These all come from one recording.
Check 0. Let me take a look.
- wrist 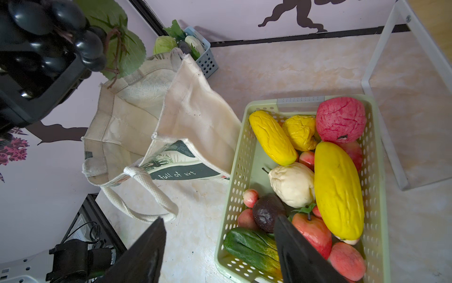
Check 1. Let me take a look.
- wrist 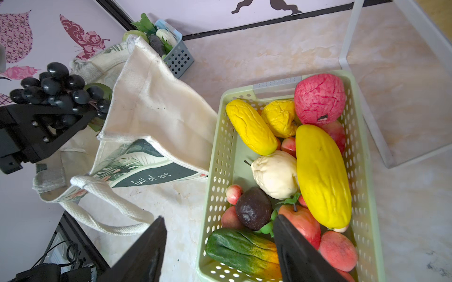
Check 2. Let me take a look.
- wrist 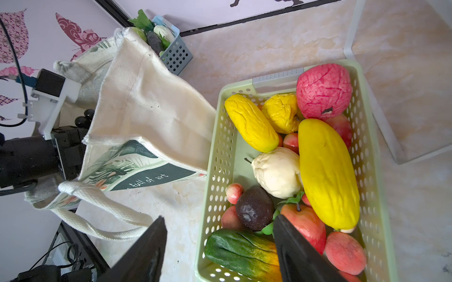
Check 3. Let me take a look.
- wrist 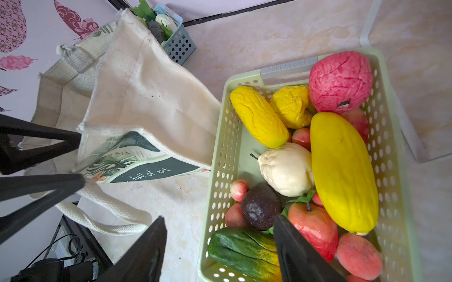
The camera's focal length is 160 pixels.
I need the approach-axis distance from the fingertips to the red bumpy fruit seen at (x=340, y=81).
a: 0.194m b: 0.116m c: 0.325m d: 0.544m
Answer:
b
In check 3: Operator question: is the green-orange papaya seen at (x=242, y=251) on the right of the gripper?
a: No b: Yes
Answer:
b
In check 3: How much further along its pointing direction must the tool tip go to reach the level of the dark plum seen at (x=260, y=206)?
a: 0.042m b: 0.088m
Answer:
b
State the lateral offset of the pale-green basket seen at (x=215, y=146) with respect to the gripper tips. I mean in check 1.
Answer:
left: 0.004m
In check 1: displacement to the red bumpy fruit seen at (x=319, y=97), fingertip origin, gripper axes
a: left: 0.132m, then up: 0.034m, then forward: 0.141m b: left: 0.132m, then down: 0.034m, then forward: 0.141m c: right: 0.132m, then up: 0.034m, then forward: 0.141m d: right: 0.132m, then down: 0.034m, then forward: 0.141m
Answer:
c
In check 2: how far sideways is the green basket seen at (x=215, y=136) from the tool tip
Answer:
left: 0.005m
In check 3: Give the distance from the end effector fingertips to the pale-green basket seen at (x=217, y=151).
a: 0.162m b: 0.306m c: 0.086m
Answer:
a
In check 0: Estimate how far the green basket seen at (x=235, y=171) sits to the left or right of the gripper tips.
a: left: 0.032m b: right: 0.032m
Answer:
b
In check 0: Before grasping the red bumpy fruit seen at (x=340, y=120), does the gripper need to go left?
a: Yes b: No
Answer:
b
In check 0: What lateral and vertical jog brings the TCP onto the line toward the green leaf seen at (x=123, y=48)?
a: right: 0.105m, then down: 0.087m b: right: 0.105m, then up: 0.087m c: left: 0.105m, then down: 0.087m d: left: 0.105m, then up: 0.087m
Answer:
d
